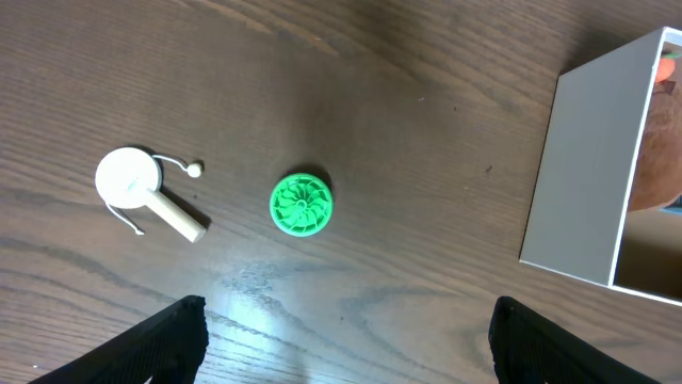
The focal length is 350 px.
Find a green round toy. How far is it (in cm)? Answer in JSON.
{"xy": [302, 204], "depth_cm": 28.5}
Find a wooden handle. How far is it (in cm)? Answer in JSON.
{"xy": [160, 204], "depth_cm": 28.3}
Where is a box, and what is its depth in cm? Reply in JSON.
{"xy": [579, 208], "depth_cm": 27.3}
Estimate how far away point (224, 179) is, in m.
0.302
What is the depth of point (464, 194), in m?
0.326
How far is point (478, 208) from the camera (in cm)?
32.8
